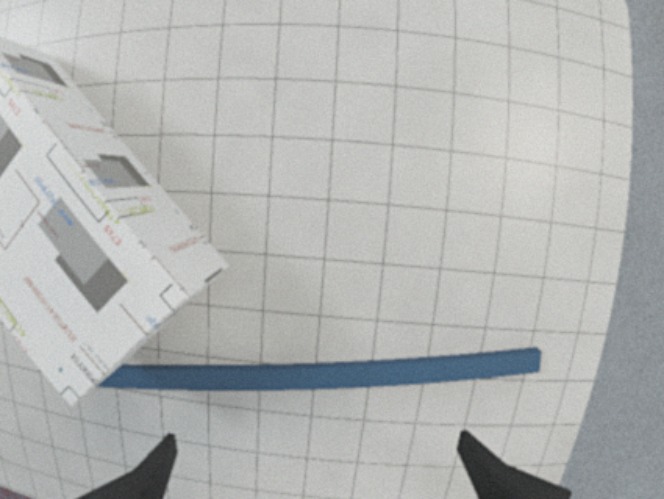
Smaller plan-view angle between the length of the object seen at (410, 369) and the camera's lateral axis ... 4°
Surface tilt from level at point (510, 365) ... 0°
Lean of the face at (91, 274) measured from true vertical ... 90°
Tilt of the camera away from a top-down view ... 9°
